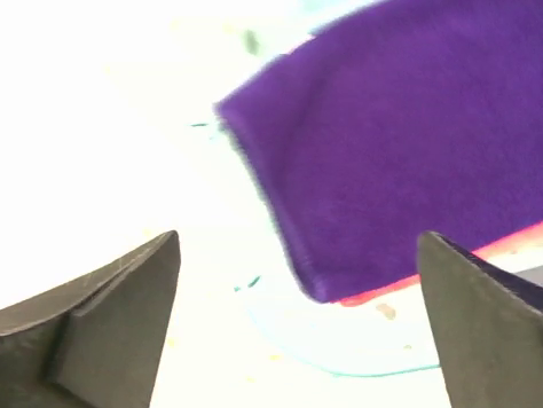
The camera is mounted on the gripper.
How far away from the fingertips is the purple towel at (482, 103) in mm? Use a full sentence.
Answer: Right now, the purple towel at (482, 103) is 202 mm from the gripper tips.
